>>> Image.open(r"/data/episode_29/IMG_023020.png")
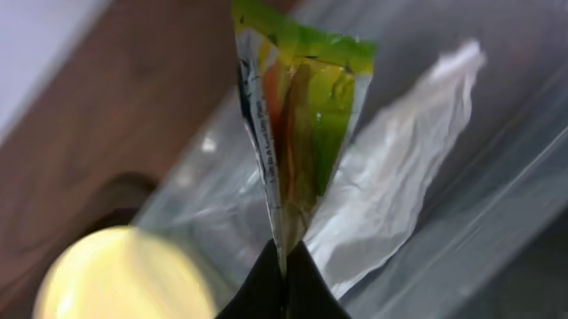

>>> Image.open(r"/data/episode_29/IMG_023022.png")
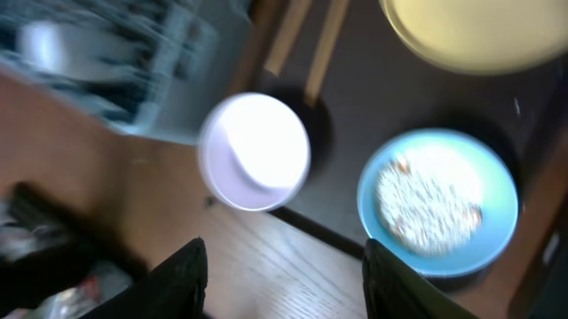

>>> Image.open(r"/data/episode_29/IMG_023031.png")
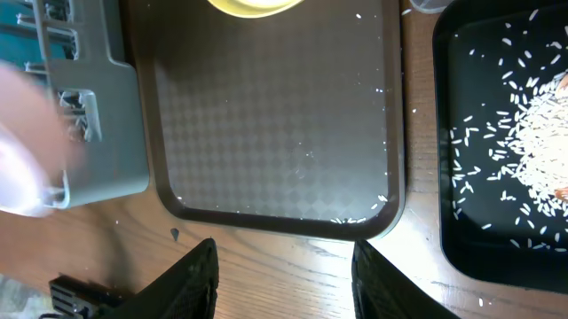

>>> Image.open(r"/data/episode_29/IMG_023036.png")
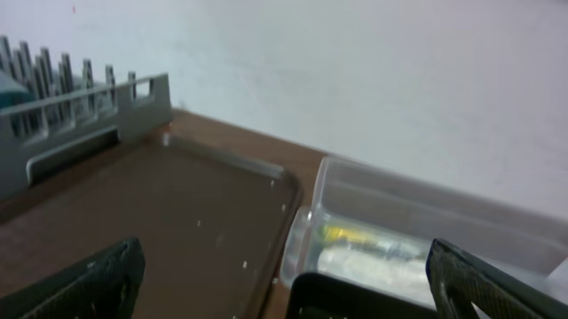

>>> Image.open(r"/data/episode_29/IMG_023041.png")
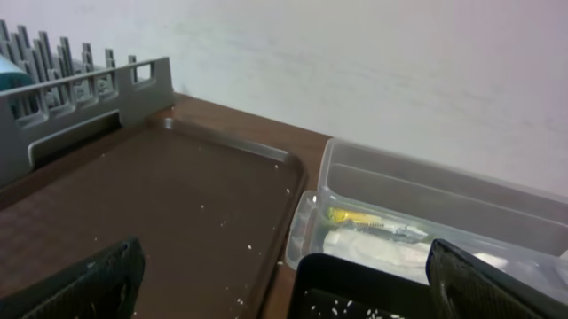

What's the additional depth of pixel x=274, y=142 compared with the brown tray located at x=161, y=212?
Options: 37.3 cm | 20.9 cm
20.9 cm

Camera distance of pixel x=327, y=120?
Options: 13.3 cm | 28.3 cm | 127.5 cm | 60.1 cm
60.1 cm

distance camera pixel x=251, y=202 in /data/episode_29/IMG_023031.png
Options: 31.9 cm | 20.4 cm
31.9 cm

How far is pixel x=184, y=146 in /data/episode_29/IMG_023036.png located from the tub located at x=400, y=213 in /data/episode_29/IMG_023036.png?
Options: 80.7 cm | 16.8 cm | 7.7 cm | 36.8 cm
36.8 cm

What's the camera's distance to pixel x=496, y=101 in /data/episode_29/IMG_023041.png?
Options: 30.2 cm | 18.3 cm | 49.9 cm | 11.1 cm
49.9 cm

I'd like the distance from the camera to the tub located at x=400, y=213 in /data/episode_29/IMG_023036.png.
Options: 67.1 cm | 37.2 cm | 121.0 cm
37.2 cm

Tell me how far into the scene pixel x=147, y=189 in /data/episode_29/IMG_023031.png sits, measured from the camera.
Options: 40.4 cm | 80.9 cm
40.4 cm

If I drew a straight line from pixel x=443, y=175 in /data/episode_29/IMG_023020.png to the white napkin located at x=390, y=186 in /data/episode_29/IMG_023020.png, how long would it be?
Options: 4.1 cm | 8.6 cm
4.1 cm

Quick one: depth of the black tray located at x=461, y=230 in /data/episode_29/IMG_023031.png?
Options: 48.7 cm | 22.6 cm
22.6 cm

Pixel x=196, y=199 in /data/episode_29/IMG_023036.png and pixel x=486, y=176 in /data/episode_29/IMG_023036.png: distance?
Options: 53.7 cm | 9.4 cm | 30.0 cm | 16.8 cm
53.7 cm

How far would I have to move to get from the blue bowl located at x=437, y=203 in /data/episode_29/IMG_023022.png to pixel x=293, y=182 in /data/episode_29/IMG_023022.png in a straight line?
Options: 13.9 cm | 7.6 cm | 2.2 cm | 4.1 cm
13.9 cm

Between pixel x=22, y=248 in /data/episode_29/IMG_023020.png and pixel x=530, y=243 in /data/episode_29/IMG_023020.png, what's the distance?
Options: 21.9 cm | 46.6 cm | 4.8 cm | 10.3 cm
46.6 cm

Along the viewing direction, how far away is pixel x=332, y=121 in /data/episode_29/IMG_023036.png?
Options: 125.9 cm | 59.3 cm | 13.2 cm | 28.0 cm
59.3 cm

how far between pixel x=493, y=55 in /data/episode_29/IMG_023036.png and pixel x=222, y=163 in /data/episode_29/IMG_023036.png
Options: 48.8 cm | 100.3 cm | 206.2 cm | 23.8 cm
48.8 cm

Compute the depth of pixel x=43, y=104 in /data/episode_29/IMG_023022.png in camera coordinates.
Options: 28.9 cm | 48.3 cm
48.3 cm

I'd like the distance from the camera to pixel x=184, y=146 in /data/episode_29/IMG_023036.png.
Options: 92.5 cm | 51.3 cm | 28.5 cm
51.3 cm

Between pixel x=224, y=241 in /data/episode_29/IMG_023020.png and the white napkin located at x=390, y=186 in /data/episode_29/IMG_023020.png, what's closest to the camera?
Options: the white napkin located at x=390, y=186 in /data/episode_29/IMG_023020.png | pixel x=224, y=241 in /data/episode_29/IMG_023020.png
the white napkin located at x=390, y=186 in /data/episode_29/IMG_023020.png

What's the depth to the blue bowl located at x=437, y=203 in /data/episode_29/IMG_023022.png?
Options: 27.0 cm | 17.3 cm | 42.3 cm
27.0 cm

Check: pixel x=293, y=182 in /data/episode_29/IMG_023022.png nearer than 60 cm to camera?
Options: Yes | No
Yes

